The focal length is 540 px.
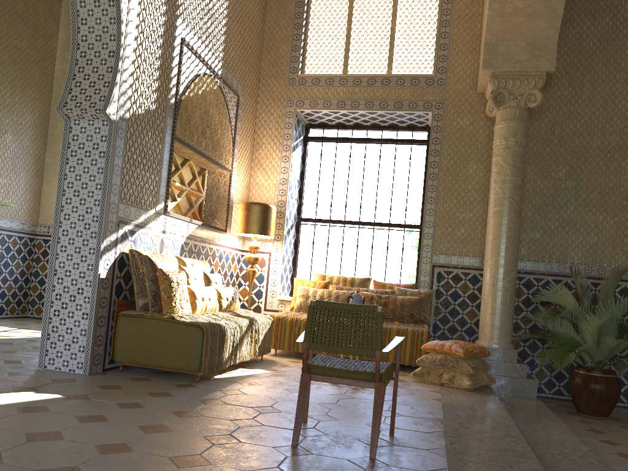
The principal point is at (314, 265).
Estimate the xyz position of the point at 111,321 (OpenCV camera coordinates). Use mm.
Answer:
(-2587, 715, 6953)

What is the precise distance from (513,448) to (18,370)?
5593mm

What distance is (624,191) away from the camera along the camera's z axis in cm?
996

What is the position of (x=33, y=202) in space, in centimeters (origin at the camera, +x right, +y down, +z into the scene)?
(-641, -144, 1241)

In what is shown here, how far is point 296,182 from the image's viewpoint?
11.9 m

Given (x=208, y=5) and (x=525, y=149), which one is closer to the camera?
(x=208, y=5)

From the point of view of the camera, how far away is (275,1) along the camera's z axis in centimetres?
1164

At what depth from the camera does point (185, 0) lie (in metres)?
8.16

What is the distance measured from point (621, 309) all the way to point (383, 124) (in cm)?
607

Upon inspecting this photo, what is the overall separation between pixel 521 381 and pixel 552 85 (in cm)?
562

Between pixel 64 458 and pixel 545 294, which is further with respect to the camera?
pixel 545 294

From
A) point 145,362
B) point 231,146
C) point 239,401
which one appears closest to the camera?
point 239,401

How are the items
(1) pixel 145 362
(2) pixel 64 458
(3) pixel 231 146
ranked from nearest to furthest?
1. (2) pixel 64 458
2. (1) pixel 145 362
3. (3) pixel 231 146

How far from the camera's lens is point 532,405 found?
8.20 meters

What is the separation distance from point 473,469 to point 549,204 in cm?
728

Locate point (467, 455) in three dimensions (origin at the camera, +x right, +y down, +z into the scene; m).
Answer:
(1.31, 1.62, 4.63)

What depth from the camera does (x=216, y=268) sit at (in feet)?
33.3

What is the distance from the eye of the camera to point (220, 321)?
7257 millimetres

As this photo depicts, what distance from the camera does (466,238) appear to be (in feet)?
34.5

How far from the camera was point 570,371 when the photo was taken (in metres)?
9.98

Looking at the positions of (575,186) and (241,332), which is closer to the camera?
(241,332)

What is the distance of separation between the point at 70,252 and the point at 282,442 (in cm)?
383

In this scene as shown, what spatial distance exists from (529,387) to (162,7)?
807 centimetres
